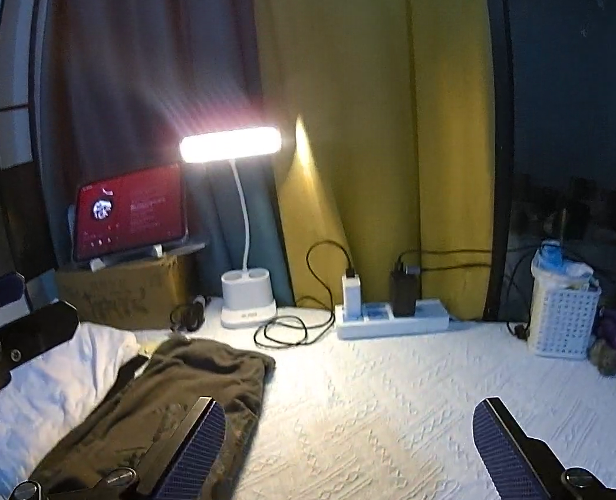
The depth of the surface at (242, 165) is 58.4 cm.
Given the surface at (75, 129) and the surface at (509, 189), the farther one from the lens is the surface at (75, 129).
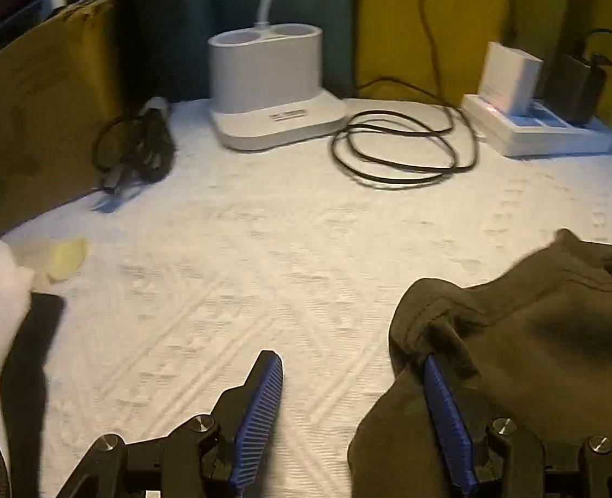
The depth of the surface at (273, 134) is 22.6 cm.
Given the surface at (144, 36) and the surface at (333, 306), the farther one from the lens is the surface at (144, 36).
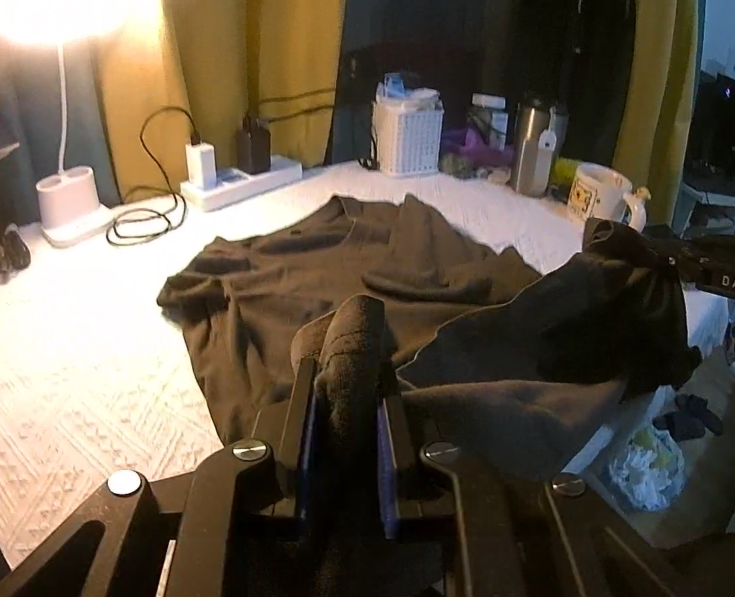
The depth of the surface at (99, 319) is 33.2 cm.
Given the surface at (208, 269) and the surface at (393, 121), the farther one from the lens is the surface at (393, 121).
